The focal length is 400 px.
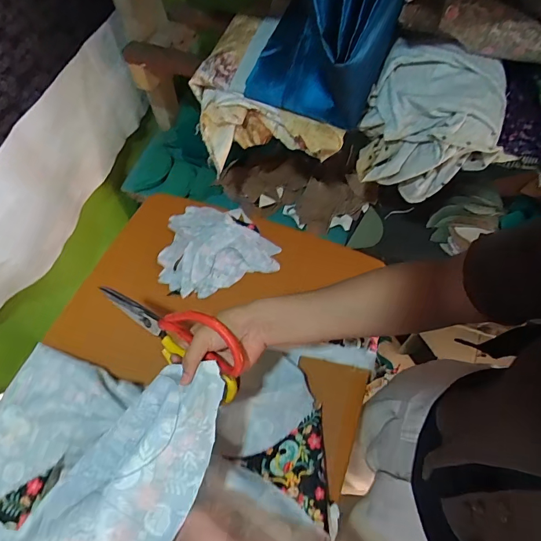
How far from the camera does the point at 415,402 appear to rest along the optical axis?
484 millimetres

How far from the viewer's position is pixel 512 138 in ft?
1.80

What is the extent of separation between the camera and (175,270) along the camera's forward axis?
26.24 inches

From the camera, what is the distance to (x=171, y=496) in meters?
0.38

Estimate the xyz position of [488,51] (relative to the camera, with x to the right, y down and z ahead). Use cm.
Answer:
(28.4, -28.5, 52.0)

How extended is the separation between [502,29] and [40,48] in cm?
66.4

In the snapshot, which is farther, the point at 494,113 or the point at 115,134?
the point at 115,134

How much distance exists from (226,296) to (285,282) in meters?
0.10

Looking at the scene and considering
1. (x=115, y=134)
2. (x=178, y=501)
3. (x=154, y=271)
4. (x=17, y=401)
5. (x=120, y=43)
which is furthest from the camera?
(x=115, y=134)

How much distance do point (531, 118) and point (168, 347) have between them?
0.56m

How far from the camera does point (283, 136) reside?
2.026 feet

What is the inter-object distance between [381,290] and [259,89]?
1.160 feet

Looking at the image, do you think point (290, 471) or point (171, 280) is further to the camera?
point (171, 280)

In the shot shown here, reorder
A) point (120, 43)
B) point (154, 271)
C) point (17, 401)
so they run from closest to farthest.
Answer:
1. point (17, 401)
2. point (154, 271)
3. point (120, 43)

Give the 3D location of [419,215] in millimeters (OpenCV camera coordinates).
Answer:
(298, -110, 798)

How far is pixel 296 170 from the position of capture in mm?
856

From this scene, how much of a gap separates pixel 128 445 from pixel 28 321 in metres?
0.52

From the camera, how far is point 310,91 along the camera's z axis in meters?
0.57

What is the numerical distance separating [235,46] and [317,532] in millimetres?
673

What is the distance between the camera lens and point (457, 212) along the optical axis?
2.516 feet

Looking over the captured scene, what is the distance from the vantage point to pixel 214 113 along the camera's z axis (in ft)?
2.06

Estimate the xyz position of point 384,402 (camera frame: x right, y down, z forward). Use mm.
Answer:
(168, 195, 592)
